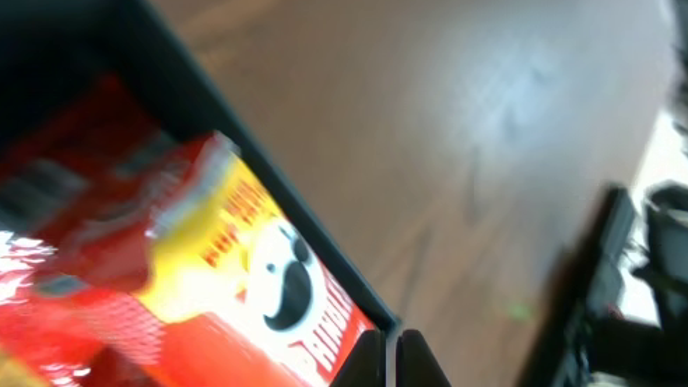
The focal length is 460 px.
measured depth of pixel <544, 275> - 44 centimetres
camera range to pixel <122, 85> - 20 centimetres
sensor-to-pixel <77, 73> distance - 21 centimetres
